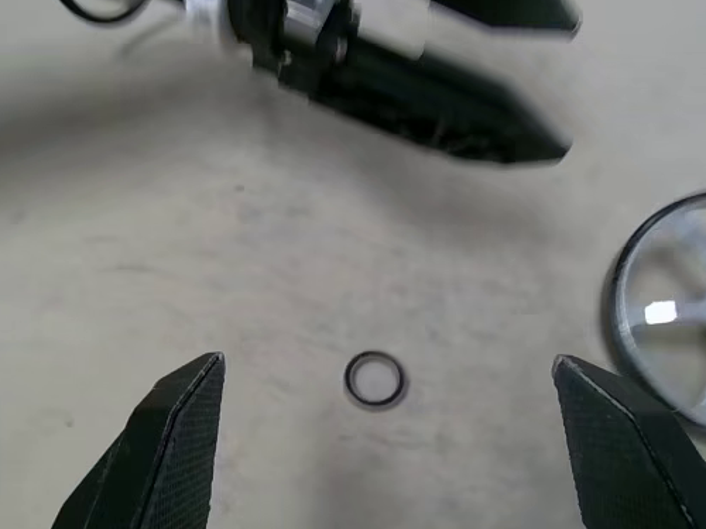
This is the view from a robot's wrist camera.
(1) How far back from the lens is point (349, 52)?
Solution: 157 millimetres.
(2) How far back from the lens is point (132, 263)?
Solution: 218 millimetres.
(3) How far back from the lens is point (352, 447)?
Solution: 176 millimetres.
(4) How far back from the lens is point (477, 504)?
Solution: 166 millimetres.
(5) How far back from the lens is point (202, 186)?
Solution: 241 millimetres.
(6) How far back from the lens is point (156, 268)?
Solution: 216 millimetres.
